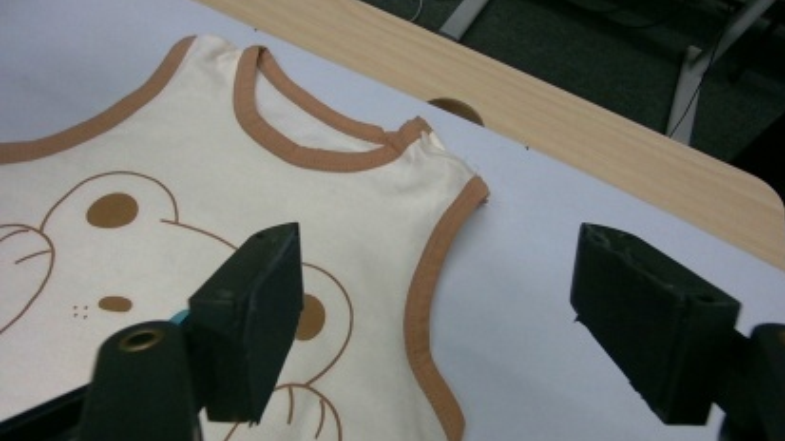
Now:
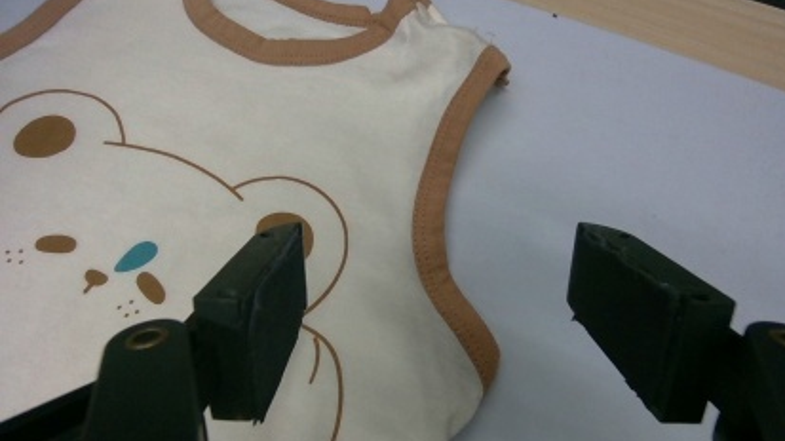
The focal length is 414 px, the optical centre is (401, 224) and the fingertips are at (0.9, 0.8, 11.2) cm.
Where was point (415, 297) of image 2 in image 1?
[402, 373]
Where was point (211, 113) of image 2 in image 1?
[250, 203]
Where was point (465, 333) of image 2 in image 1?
[439, 405]
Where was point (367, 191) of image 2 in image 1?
[371, 282]
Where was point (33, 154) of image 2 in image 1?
[101, 225]
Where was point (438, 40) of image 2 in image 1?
[435, 166]
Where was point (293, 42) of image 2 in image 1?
[321, 151]
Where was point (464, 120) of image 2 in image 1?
[451, 233]
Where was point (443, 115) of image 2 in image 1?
[435, 226]
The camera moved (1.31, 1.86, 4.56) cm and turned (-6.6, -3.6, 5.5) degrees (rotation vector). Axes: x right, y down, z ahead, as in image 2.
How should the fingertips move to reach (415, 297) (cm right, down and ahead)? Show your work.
Same point in image 1: (402, 373)
Lens distortion: small
Without the rotation = (402, 373) rotated by (6.6, 3.6, -5.5) degrees = (439, 320)
Disparity in x = 439 − 415 = 24 px
Pixels from centre = 439 − 401 = 38 px
Depth = (focal length × move right − pixels from centre × move ahead) / disparity = (414 × 1.31 − 38 × 4.56) / 24 = (542.34 − 173.28) / 24 = 369.06 / 24 = 15.4 cm
Right of the camera = (x − centre x) × depth / focal length = (415 − 401) × 15.4 / 414 = 0.5 cm
Down from the camera = (y − centre y) × depth / focal length = (297 − 224) × 15.4 / 414 = 2.7 cm
Offset = (right, down, depth) − fingertips = (0.5, 2.7, 15.4) − (0.9, 0.8, 11.2) = (-0.4, 1.9, 4.2) cm
Between the fingers? no
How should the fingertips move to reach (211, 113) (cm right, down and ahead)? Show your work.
Same point in image 1: (250, 203)
Lens distortion: small
Without the rotation = (250, 203) rotated by (6.6, 3.6, -5.5) degrees = (274, 169)
Disparity in x = 274 − 211 = 63 px
Pixels from centre = 274 − 401 = -127 px
Depth = (focal length × move right − pixels from centre × move ahead) / disparity = (414 × 1.31 − (-127) × 4.56) / 63 = (542.34 − (-579.12)) / 63 = 1121.46 / 63 = 17.8 cm
Right of the camera = (x − centre x) × depth / focal length = (211 − 401) × 17.8 / 414 = -8.2 cm
Down from the camera = (y − centre y) × depth / focal length = (113 − 224) × 17.8 / 414 = -4.8 cm
Offset = (right, down, depth) − fingertips = (-8.2, -4.8, 17.8) − (0.9, 0.8, 11.2) = (-9.1, -5.6, 6.6) cm
Between the fingers? no
